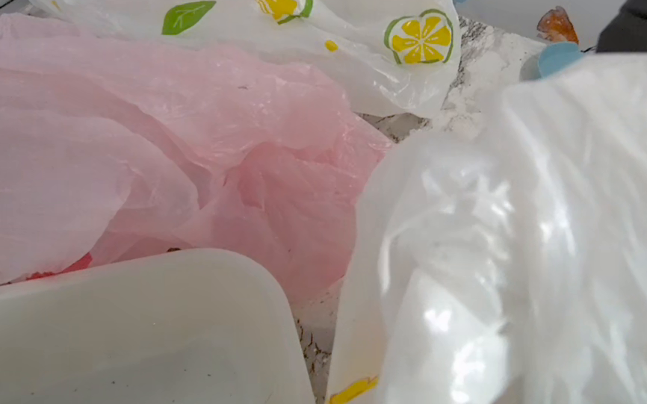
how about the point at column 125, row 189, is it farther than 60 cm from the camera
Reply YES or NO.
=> NO
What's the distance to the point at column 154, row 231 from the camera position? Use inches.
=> Estimated at 11.8 in.
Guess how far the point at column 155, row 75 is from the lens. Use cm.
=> It's about 27.9 cm away.
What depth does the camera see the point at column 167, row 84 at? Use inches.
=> Somewhere near 11.0 in.
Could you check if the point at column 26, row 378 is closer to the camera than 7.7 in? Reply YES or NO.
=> NO
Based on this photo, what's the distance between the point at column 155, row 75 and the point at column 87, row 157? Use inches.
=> They're about 1.9 in apart.
